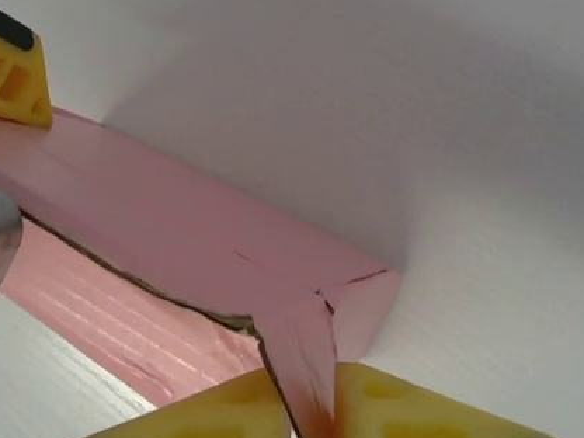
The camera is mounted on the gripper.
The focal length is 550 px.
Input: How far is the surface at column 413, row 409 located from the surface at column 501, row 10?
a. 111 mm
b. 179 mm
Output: b. 179 mm
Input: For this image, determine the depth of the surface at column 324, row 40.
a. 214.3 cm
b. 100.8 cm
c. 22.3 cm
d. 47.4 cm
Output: c. 22.3 cm
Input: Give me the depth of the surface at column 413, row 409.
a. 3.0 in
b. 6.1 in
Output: a. 3.0 in
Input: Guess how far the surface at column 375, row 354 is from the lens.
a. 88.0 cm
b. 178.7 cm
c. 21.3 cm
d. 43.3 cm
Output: c. 21.3 cm
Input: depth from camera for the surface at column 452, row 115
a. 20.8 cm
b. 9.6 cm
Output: a. 20.8 cm
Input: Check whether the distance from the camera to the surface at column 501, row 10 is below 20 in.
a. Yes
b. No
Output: a. Yes
